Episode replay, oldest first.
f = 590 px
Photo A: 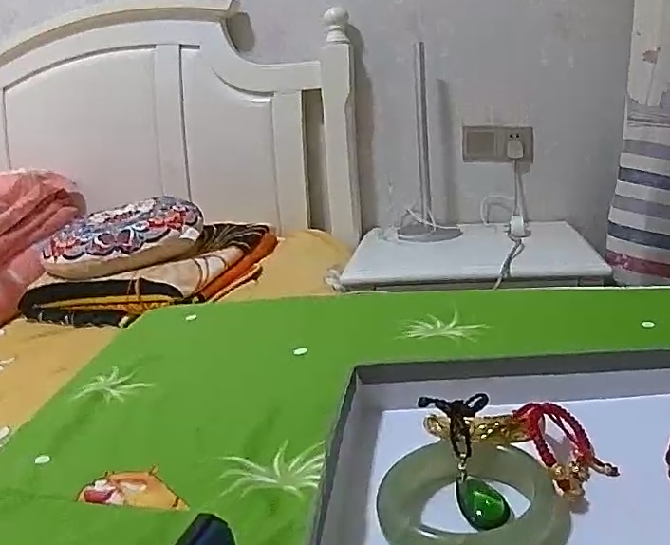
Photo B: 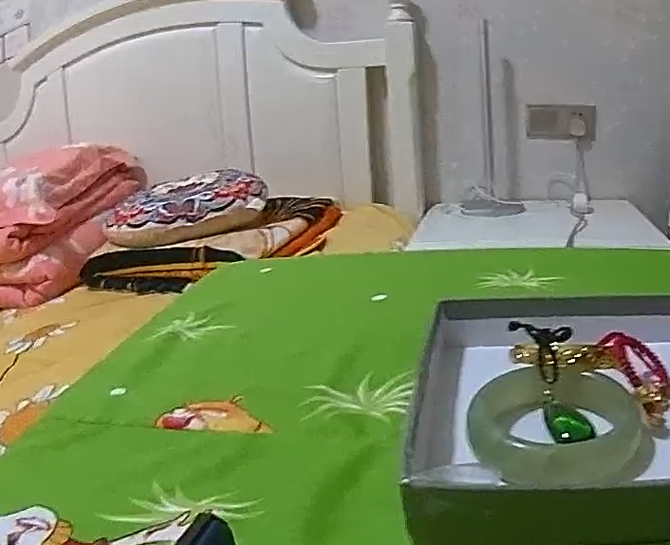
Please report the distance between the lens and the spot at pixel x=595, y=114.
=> 1.33 metres
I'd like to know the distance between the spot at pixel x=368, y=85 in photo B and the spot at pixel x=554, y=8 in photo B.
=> 0.50 metres
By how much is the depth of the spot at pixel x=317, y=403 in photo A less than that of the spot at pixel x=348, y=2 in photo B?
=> 1.04 metres
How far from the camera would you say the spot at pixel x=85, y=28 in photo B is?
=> 1.57 metres
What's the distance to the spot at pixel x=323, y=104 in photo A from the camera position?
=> 1.42 metres
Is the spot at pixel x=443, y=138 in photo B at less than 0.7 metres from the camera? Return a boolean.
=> false
